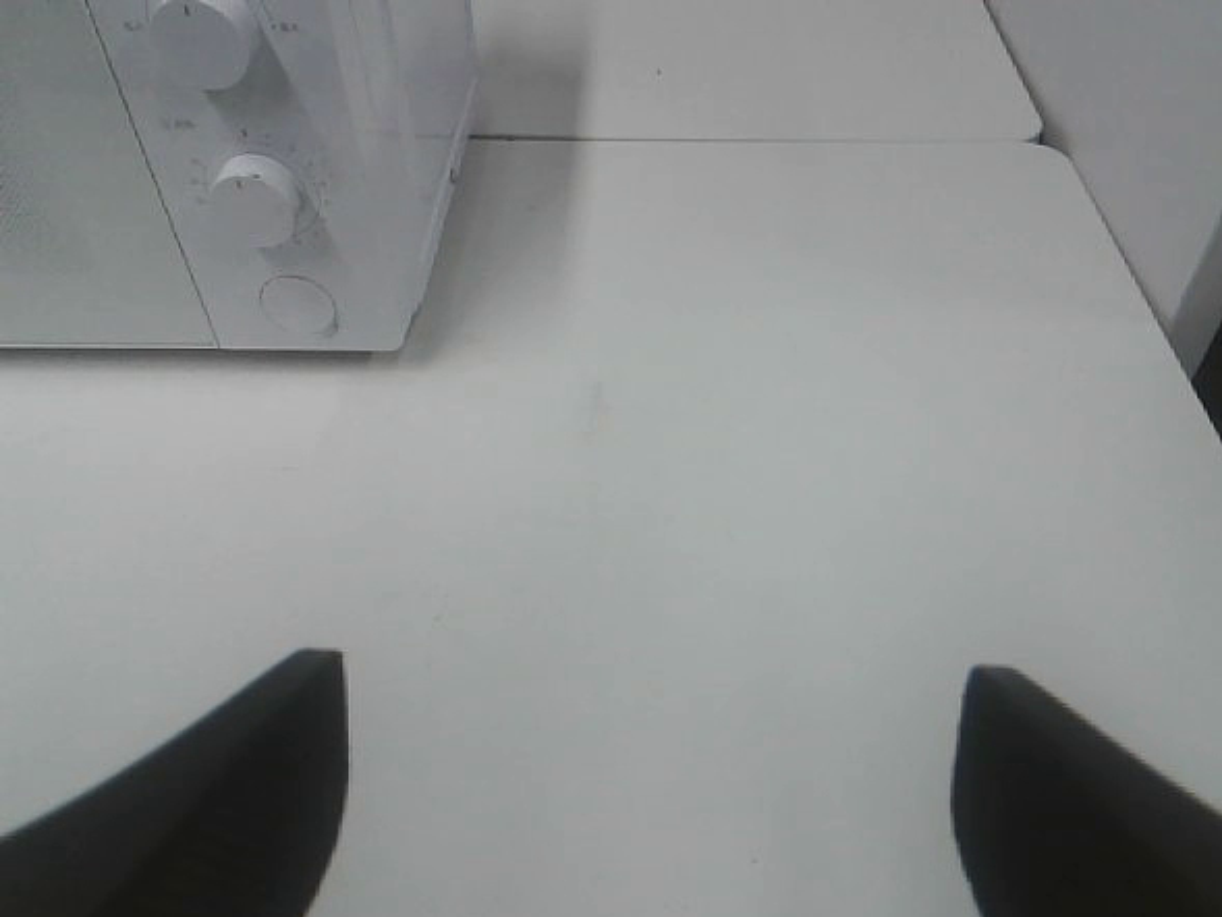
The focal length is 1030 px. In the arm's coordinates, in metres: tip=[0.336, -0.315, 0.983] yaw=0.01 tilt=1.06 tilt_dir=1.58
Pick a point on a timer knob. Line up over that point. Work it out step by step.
Timer knob: pixel (256, 191)
Spot straight below the gripper: below the picture
Error right in the picture ≈ -0.167 m
Error up in the picture ≈ 0.318 m
Picture right, in the arm's axes = (cos(yaw), sin(yaw)) = (cos(0.01), sin(0.01)) = (1.000, 0.010)
Picture up, in the arm's axes = (-sin(yaw), cos(yaw)) = (-0.010, 1.000)
Move = error right × picture right + error up × picture up = -0.167 × (1.000, 0.010) + 0.318 × (-0.010, 1.000) = (-0.170, 0.316) m
New position = tip + move = (0.336, -0.315) + (-0.170, 0.316) = (0.166, 0.001) m
Length of the move = √((-0.170)² + 0.316²) = 0.359 m
Already lined up (within 0.02 m)? 0.359 ≥ 0.02, so no
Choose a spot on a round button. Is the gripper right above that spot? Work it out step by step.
Round button: pixel (204, 40)
Spot straight below the gripper: below the picture
Error right in the picture ≈ -0.170 m
Error up in the picture ≈ 0.322 m
Picture right, in the arm's axes = (cos(yaw), sin(yaw)) = (cos(0.01), sin(0.01)) = (1.000, 0.010)
Picture up, in the arm's axes = (-sin(yaw), cos(yaw)) = (-0.010, 1.000)
Move = error right × picture right + error up × picture up = -0.170 × (1.000, 0.010) + 0.322 × (-0.010, 1.000) = (-0.173, 0.320) m
New position = tip + move = (0.336, -0.315) + (-0.173, 0.320) = (0.163, 0.005) m
Length of the move = √((-0.173)² + 0.320²) = 0.364 m
Lined up (within 0.02 m)? 0.364 ≥ 0.02, so no
